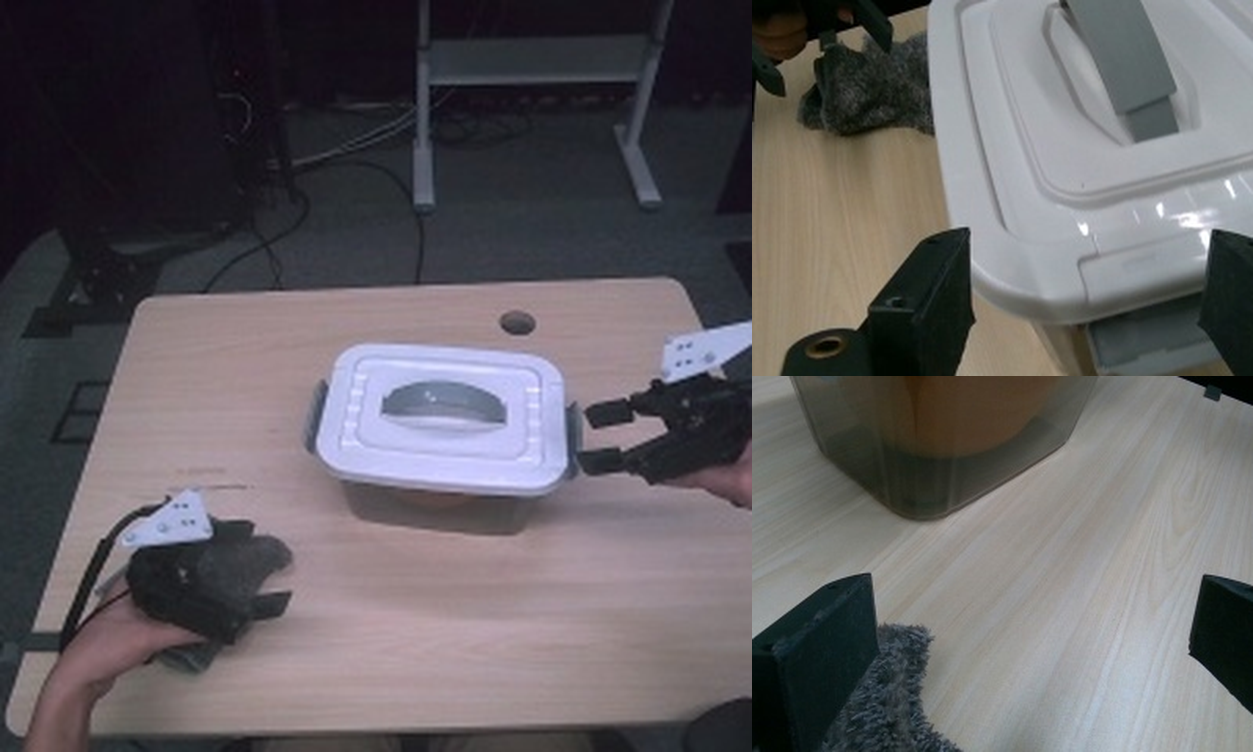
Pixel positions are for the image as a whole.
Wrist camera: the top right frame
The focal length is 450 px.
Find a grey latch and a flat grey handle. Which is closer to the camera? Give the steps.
Grey latch: pixel (1144, 342), depth ≈ 15.2 cm
Flat grey handle: pixel (1124, 50), depth ≈ 17.5 cm
Compare the depths: 15.2 < 17.5
Answer: grey latch
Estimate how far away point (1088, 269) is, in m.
0.140
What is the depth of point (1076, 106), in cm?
19.4
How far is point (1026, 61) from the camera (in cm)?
22.0
